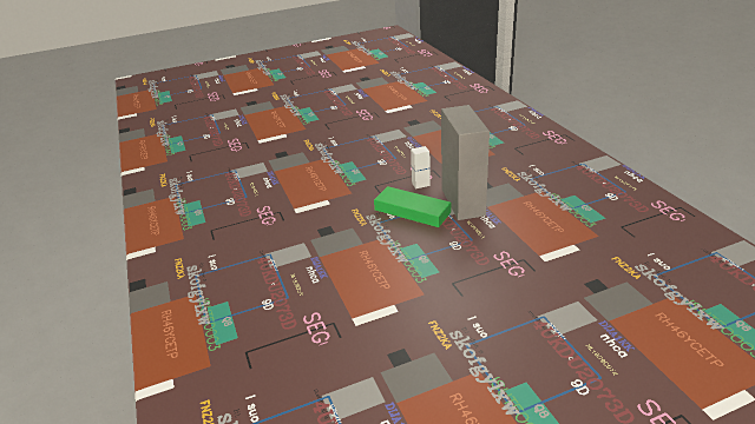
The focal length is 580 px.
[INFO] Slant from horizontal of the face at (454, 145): 90°
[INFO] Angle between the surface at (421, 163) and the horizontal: 90°
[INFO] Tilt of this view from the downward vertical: 56°
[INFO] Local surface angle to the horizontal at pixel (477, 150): 90°
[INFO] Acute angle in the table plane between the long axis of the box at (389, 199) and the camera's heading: 57°
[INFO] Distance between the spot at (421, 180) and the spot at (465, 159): 13 cm
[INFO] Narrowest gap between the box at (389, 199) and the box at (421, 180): 3 cm
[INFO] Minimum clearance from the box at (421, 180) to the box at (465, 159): 2 cm
